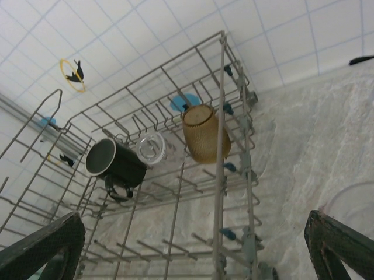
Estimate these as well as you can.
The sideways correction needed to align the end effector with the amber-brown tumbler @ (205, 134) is 1.8 centimetres right.
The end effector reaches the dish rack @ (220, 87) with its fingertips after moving 3.7 centimetres right, 0.3 centimetres up and 23.3 centimetres forward.
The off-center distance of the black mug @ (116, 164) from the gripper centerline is 14.0 centimetres left.
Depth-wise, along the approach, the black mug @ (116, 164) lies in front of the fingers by 29.2 centimetres.
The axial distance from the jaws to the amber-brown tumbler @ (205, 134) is 23.9 centimetres.
